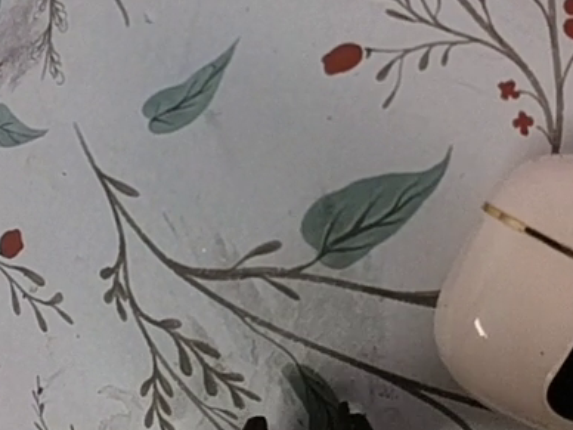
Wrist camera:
Pixel [498, 43] and pixel [117, 423] differ in depth, and the closer of them is pixel [498, 43].
A straight line from pixel [498, 43] to pixel [510, 361] would be 5.6cm long.
A string stretched from pixel [219, 192] to pixel [477, 277] would measure 5.5cm.
Depth comparison of pixel [346, 62] and pixel [477, 277]: the farther is pixel [346, 62].
The image puts pixel [121, 84] at a depth of 10.9cm.
Pixel [510, 361] appears at a camera distance of 6.9cm.
